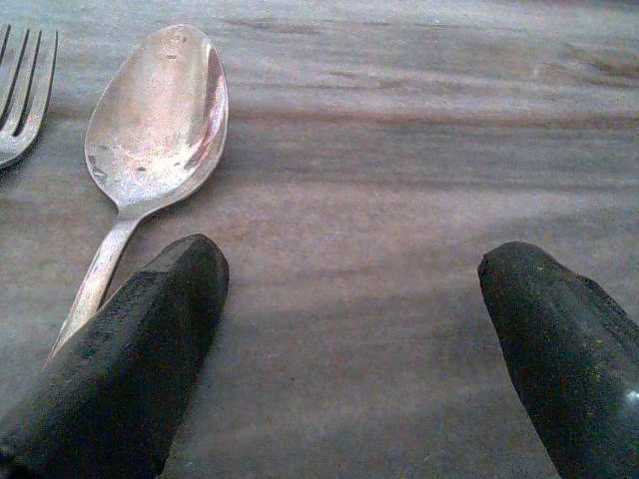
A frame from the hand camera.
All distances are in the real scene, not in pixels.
What is the distance between point column 307, row 119 and point column 155, row 422, measured point to point?
=> 11.6 centimeters.
Which is closest to the camera between point column 155, row 422 and point column 307, row 119?
=> Point column 155, row 422.
How far apart, point to point, are point column 583, row 77 and point column 608, row 42?
=> 5.6 centimeters.
What's the depth of point column 608, row 42 in this frame?
=> 23.7 centimeters.
closer one? point column 432, row 364 / point column 583, row 77
=> Point column 432, row 364.
Which has the larger depth value, point column 107, row 128 or point column 180, row 357?
=> Point column 107, row 128.
Any idea how far point column 432, row 364 is from point column 107, row 128?
=> 11.4 centimeters.
